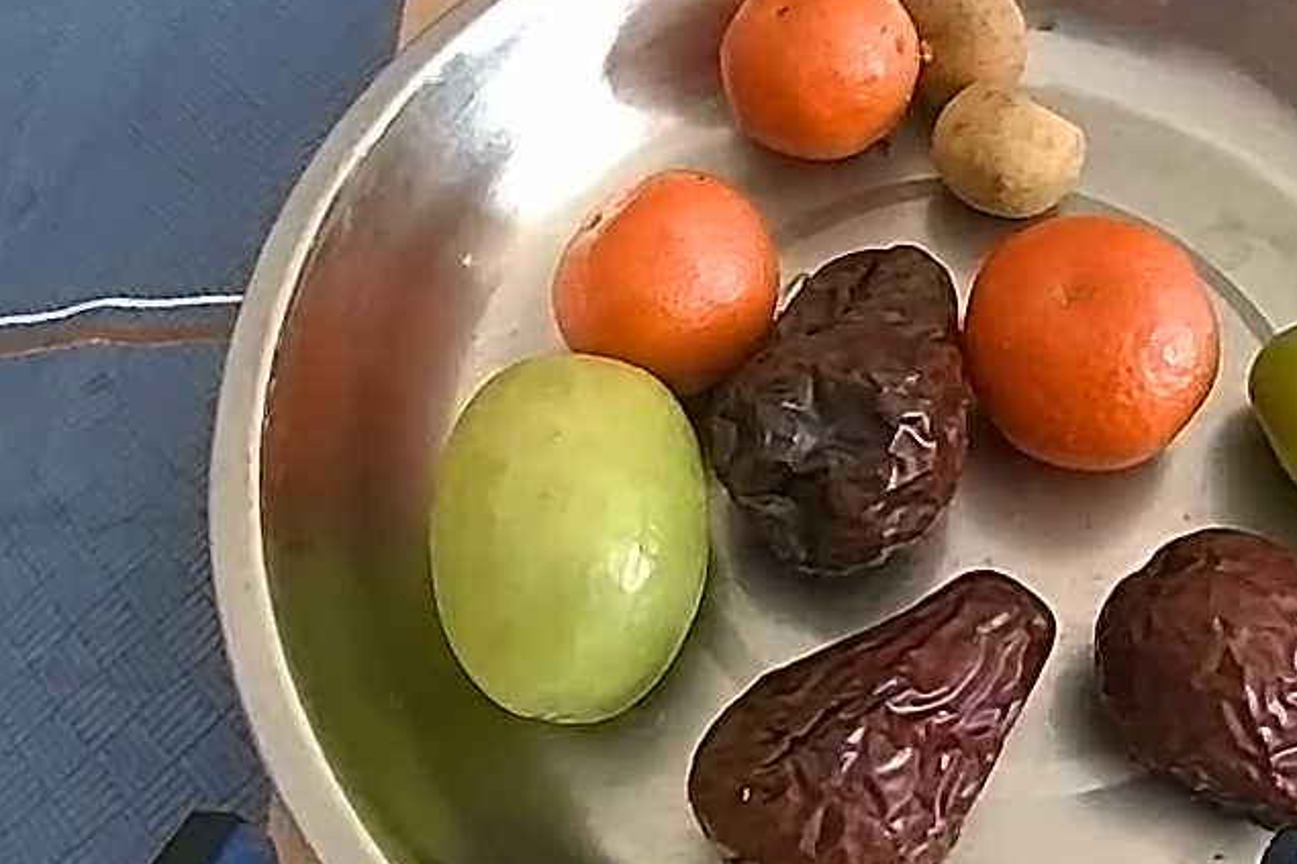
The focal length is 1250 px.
Does the tangerine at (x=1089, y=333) have to move left or right to be centred horizontally in the picture?

Left.

Is the tangerine too big across to fit between gripper fingers set to 20 mm? (Y/N)

Y.

